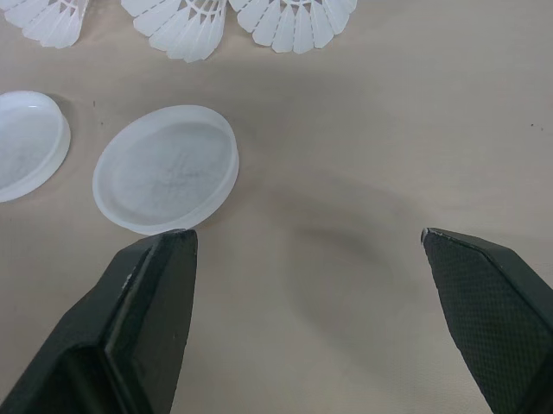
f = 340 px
the spot at 293,53 depth value (mm):
167
depth of the spot at 351,40 (mm):
163
distant one of the spot at 76,239, the spot at 211,83:
spot at 211,83
the spot at 235,53 depth estimate (mm):
177
estimated depth of the spot at 395,86 (mm):
146
the spot at 259,15 depth value (mm):
181
